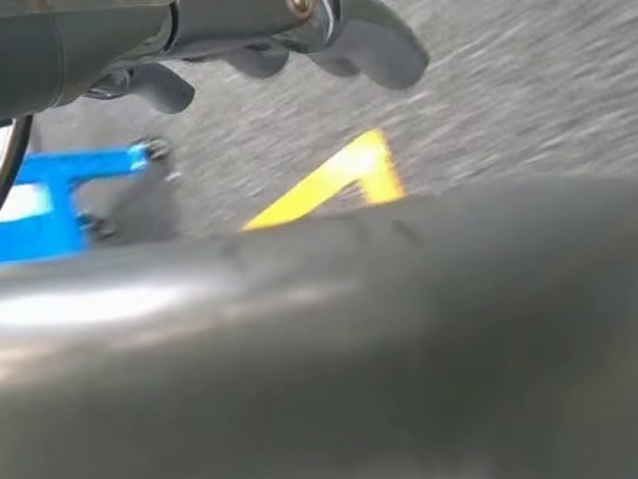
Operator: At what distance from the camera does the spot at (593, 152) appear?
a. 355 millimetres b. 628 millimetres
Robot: b. 628 millimetres
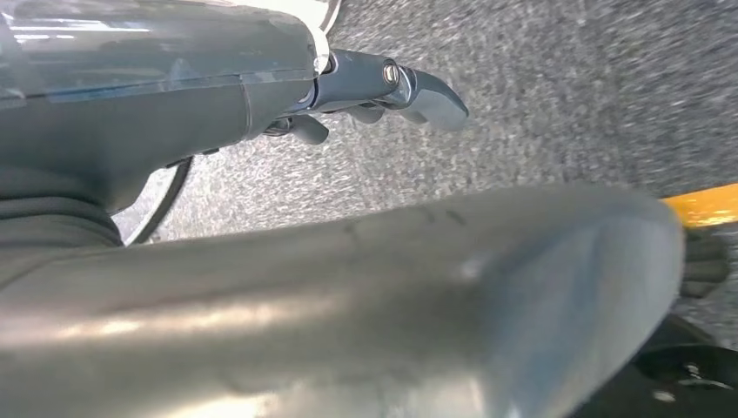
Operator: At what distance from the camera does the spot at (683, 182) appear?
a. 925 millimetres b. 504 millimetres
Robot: b. 504 millimetres
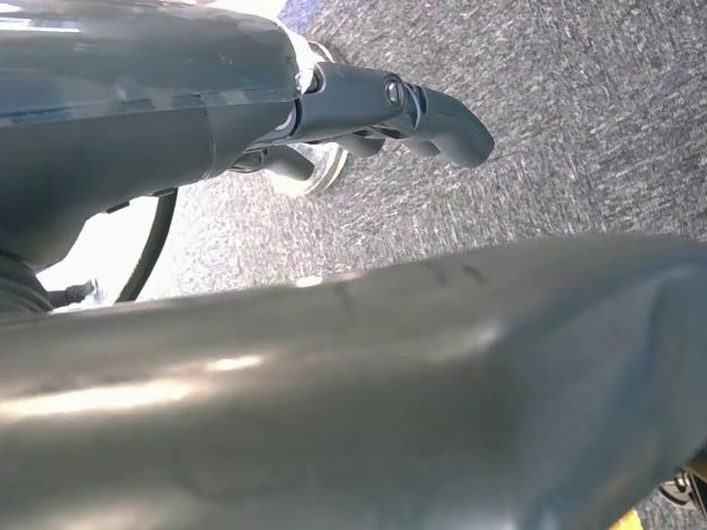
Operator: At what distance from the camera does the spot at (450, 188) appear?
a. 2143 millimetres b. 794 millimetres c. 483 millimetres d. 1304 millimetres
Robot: b. 794 millimetres
